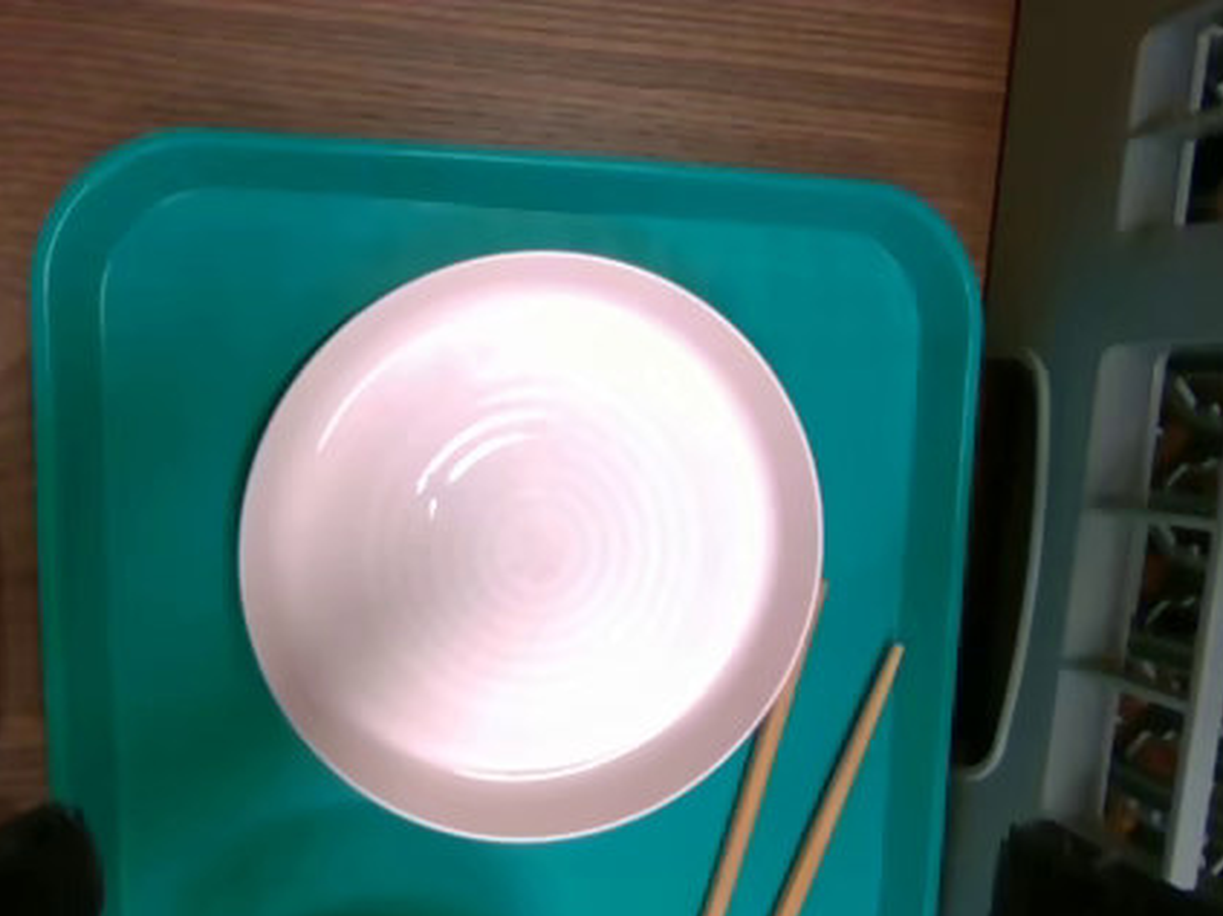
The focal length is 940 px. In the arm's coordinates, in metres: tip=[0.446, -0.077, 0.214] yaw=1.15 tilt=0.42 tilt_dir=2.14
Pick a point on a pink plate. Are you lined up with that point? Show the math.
Pink plate: pixel (530, 530)
Where the gripper would land: (388, 559)
Gap right in the image: about 0.046 m
Gap up in the image: about 0.007 m
Image right, in the arm's axes = (cos(yaw), sin(yaw)) = (cos(1.15), sin(1.15)) = (0.408, 0.913)
Image up, in the arm's axes = (-sin(yaw), cos(yaw)) = (-0.913, 0.408)
Move = gap right * image right + gap up * image up = 0.046 * (0.408, 0.913) + 0.007 * (-0.913, 0.408) = (0.012, 0.045) m
Goal = tip + move = (0.446, -0.077) + (0.012, 0.045) = (0.458, -0.032) m
Length of the move = sqrt(0.012^2 + 0.045^2) = 0.047 m
Lined up (within 0.02 m)? 0.047 >= 0.02, so no
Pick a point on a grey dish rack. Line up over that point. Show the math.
Grey dish rack: pixel (1134, 284)
Where the gripper would land: (388, 559)
Gap right in the image: about 0.222 m
Gap up in the image: about 0.086 m
Image right, in the arm's axes = (cos(yaw), sin(yaw)) = (cos(1.15), sin(1.15)) = (0.408, 0.913)
Image up, in the arm's axes = (-sin(yaw), cos(yaw)) = (-0.913, 0.408)
Move = gap right * image right + gap up * image up = 0.222 * (0.408, 0.913) + 0.086 * (-0.913, 0.408) = (0.012, 0.238) m
Goal = tip + move = (0.446, -0.077) + (0.012, 0.238) = (0.458, 0.161) m
Length of the move = sqrt(0.012^2 + 0.238^2) = 0.238 m
Lined up before the move (within 0.02 m)? 0.238 >= 0.02, so no
